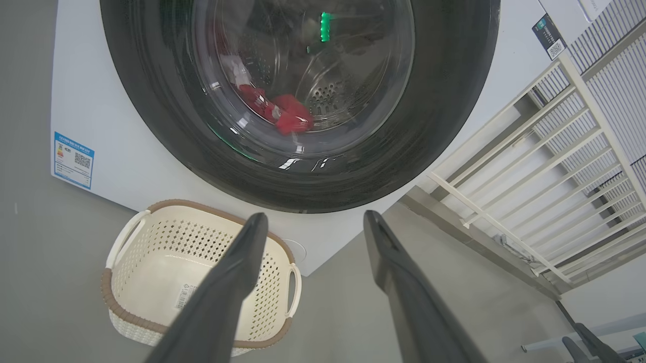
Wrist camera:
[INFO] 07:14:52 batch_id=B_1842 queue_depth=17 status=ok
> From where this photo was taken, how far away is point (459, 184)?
The camera is 1.54 metres from point (459, 184).
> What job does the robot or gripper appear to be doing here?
It seems to be doing laundry, with a gripper held near a washing machine and a basket.
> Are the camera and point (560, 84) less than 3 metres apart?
yes
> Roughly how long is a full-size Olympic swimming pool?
50 metres
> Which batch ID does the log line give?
The batch ID in the log line is B_1842.
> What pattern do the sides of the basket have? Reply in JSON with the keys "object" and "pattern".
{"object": "basket", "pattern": "rows of small holes"}
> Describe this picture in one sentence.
A two-fingered gripper is held in front of a white front-loading machine with red fabric inside, with a cream basket on the grey floor and a white slatted rack or gate to the right.
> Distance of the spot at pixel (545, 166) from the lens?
Approximately 1.38 metres.
